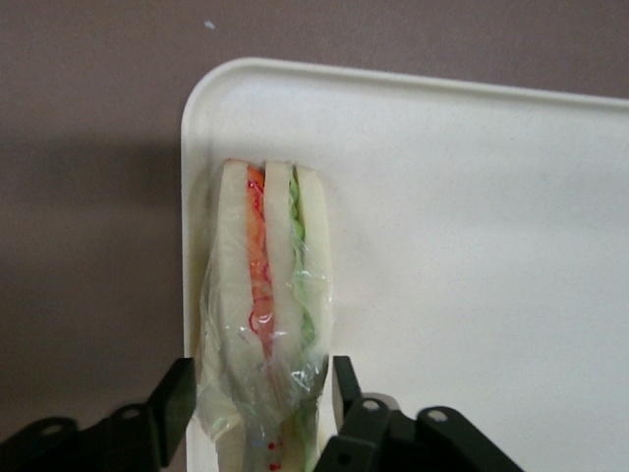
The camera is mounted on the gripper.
Question: Does pixel column 148, row 409 appear deeper in the image than pixel column 308, row 297?
Answer: nope

Question: nearer the camera? pixel column 398, row 159 or the sandwich near column 263, row 295
Answer: the sandwich near column 263, row 295

Question: Is pixel column 264, row 241 at a shallower depth than pixel column 112, row 346?
Answer: yep

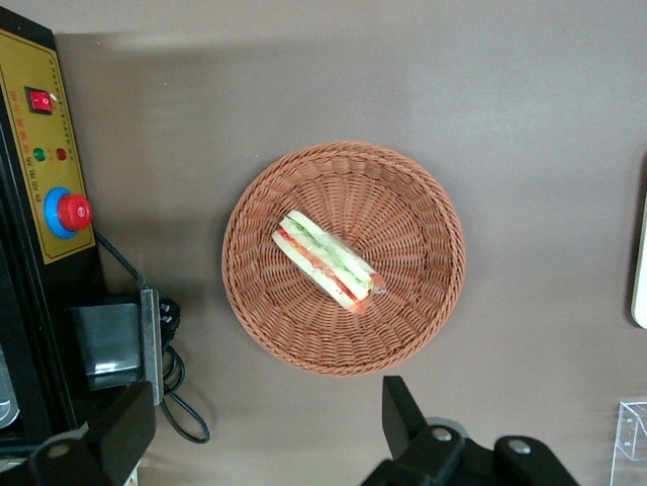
Question: nearer the camera? pixel column 331, row 115 or pixel column 253, row 409
Answer: pixel column 331, row 115

